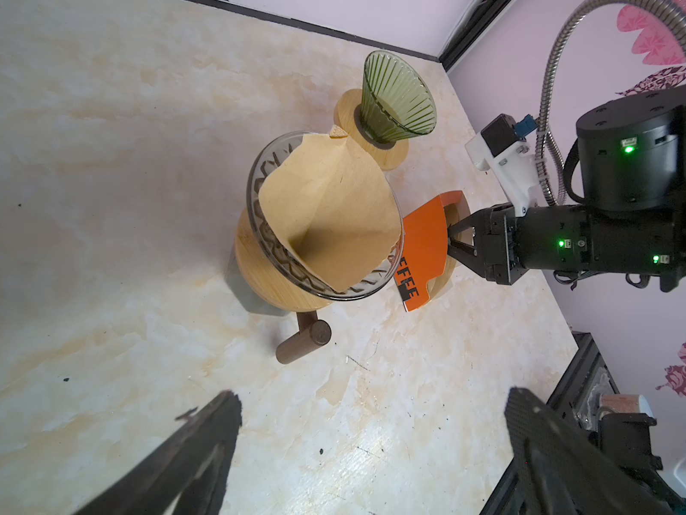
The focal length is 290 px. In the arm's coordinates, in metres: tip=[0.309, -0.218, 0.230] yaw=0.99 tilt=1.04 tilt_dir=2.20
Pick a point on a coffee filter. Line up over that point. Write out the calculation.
Coffee filter: pixel (334, 205)
Where the gripper would land: (242, 405)
Offset right in the image: about 0.018 m
Offset up in the image: about 0.130 m
Image right, in the arm's axes = (cos(yaw), sin(yaw)) = (cos(0.99), sin(0.99)) = (0.549, 0.836)
Image up, in the arm's axes = (-sin(yaw), cos(yaw)) = (-0.836, 0.549)
Move = offset right * image right + offset up * image up = 0.018 * (0.549, 0.836) + 0.130 * (-0.836, 0.549) = (-0.099, 0.086) m
Goal = tip + move = (0.309, -0.218) + (-0.099, 0.086) = (0.210, -0.132) m
Length of the move = sqrt((-0.099)^2 + 0.086^2) = 0.131 m
Lined up before moving (within 0.02 m)? 0.131 >= 0.02, so no
